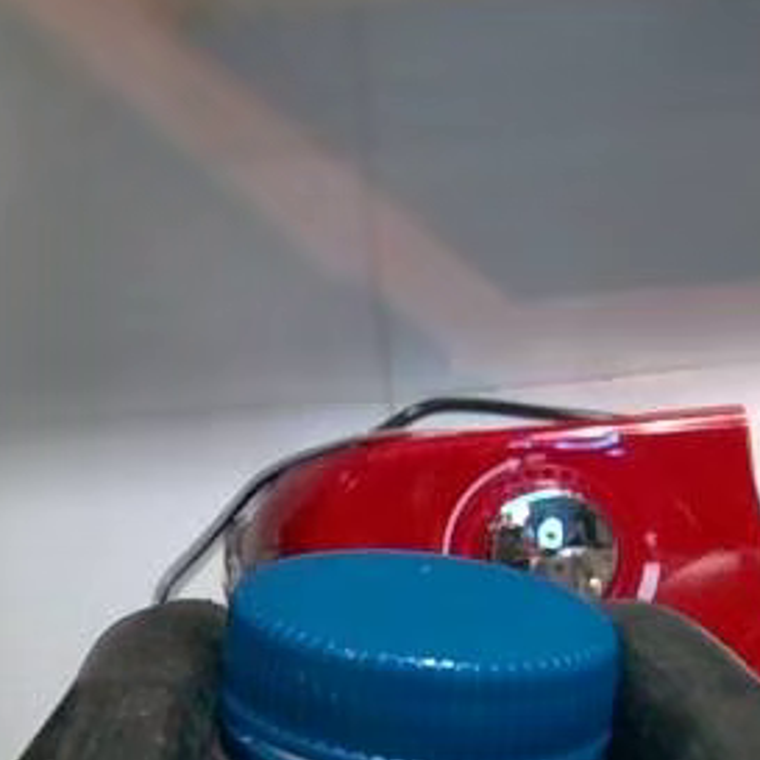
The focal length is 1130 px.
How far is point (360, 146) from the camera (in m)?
0.660
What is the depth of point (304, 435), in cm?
64.6
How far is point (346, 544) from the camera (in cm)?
42.0
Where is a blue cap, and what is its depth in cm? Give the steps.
Position in the image: (407, 691)
Endpoints: (223, 670), (610, 719)
Apparent span = sqrt((610 - 223)^2 + (719 - 670)^2) = 390 px
True span ≈ 2.8 cm
Distance from the camera = focal length * true span / apparent span = 1130 * 2.8 / 390 = 8.1 cm
